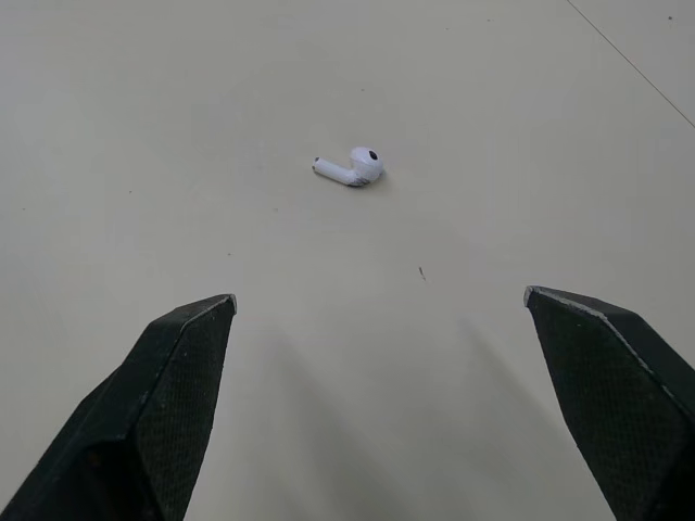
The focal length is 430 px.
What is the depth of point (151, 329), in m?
0.074
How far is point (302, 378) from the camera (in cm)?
13.5
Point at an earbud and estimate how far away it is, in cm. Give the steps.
Pixel: (367, 167)
Edges: (325, 175), (381, 161)
Size in the image = √((381 - 325)² + (175 - 161)²) = 58 px
True size ≈ 2.5 cm
Depth = focal length · true size / size in the image = 430 · 2.5 / 58 = 18.5 cm
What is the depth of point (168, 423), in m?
0.065
